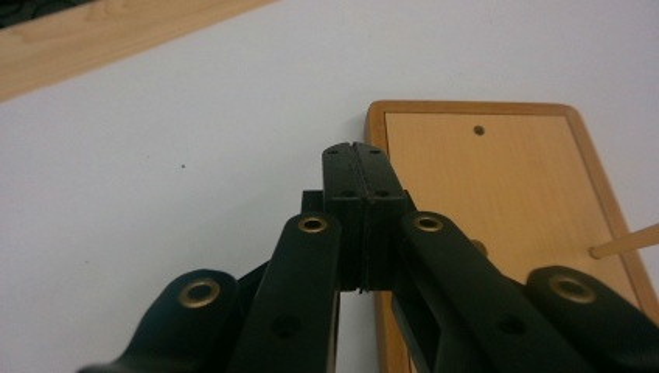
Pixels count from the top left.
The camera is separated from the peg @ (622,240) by 5.9 inches.
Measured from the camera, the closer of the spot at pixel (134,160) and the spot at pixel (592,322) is the spot at pixel (592,322).
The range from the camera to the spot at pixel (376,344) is 6.1 inches.
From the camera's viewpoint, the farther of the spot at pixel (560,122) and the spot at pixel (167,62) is the spot at pixel (167,62).
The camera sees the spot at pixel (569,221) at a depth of 6.5 inches.
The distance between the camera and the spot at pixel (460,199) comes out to 6.6 inches.
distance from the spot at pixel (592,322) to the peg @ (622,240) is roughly 5.3 inches
